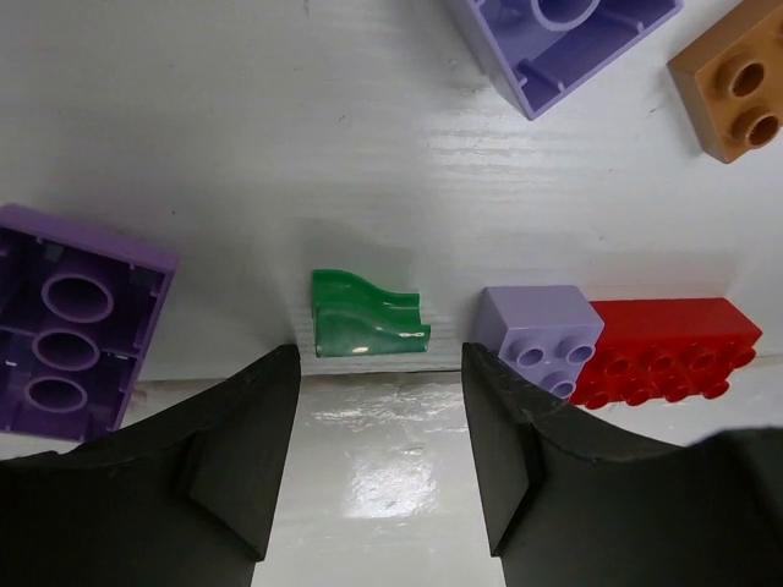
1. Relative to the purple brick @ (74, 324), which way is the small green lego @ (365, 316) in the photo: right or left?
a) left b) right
b) right
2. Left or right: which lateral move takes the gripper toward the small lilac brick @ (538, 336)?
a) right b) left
a) right
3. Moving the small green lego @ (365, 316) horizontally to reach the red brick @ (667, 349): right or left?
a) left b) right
b) right
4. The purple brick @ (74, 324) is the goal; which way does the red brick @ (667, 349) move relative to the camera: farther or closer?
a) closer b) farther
a) closer
